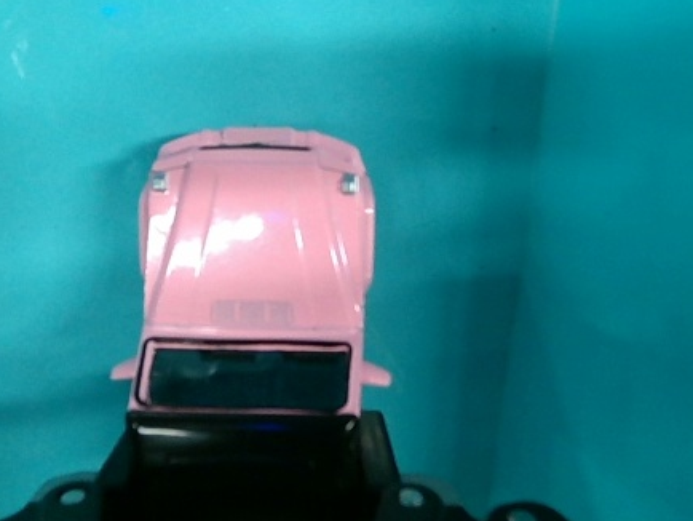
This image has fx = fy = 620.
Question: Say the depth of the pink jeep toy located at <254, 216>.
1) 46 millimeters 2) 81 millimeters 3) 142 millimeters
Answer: 3)

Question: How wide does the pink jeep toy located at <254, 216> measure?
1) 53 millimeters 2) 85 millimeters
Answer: 1)

